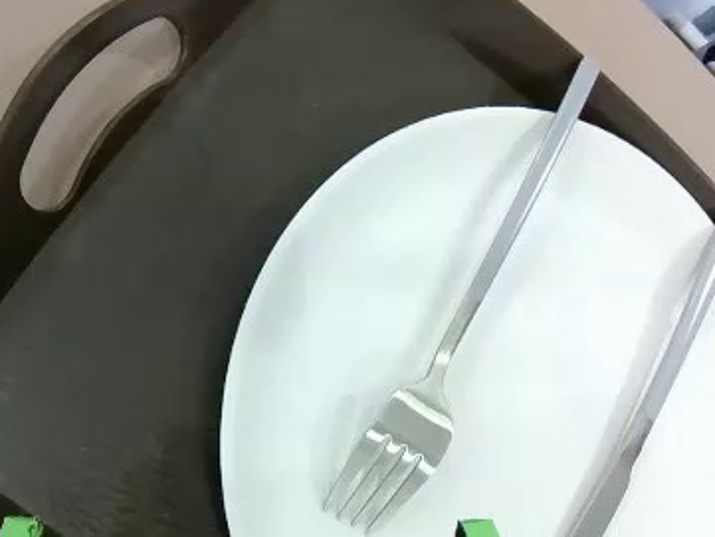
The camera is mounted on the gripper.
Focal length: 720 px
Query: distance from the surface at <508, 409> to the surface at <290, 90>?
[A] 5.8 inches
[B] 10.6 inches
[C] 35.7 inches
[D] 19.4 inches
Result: [A] 5.8 inches
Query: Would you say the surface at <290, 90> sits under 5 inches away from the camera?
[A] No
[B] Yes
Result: [A] No
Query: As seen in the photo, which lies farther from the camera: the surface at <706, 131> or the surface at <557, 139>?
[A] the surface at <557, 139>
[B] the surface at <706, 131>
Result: [B] the surface at <706, 131>
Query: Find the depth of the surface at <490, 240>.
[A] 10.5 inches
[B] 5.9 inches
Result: [A] 10.5 inches
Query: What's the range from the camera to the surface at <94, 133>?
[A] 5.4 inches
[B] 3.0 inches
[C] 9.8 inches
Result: [C] 9.8 inches
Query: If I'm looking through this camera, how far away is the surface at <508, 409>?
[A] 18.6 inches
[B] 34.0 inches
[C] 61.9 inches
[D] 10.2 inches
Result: [D] 10.2 inches
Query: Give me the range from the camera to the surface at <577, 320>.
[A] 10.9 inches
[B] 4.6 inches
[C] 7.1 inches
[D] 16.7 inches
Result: [A] 10.9 inches
